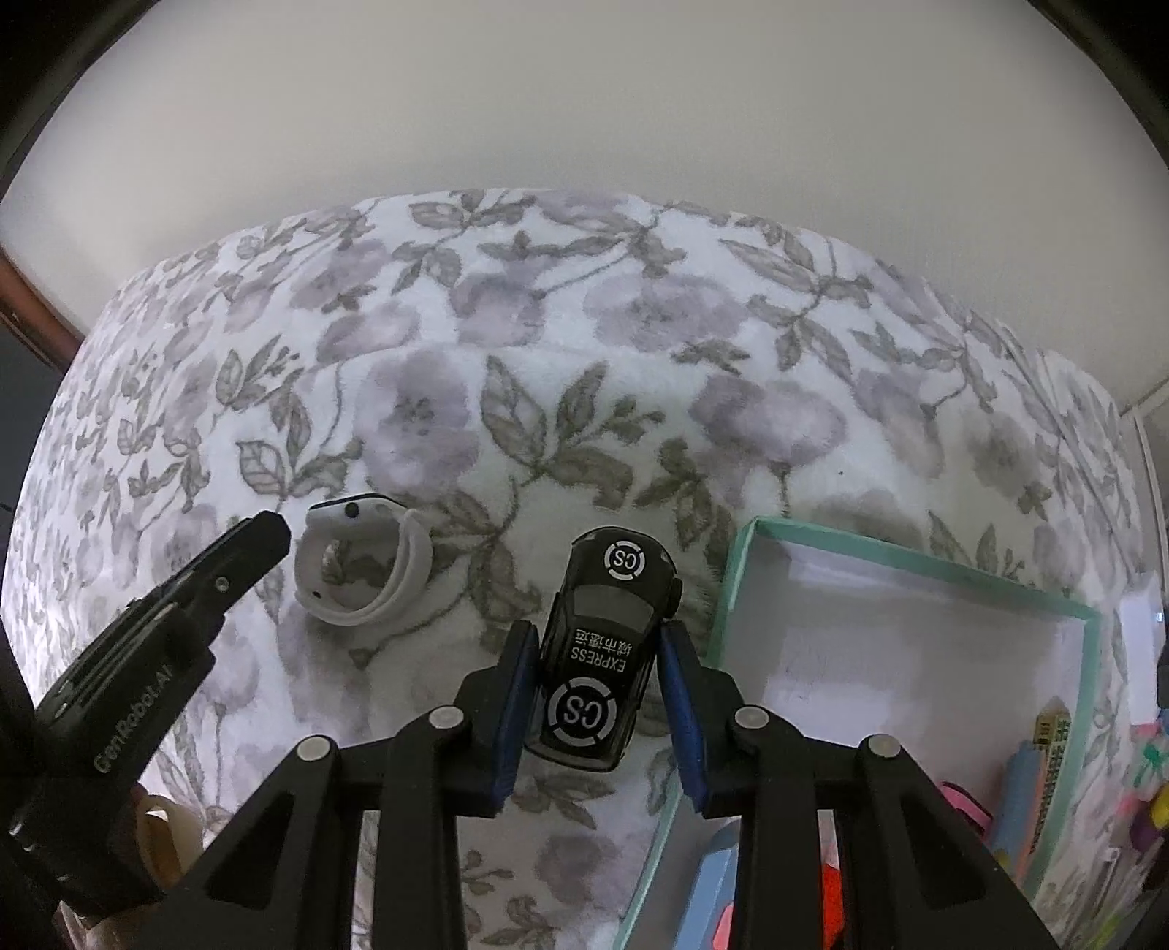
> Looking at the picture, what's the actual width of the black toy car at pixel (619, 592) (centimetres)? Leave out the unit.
3.1
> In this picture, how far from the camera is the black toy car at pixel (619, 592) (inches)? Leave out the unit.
4.8
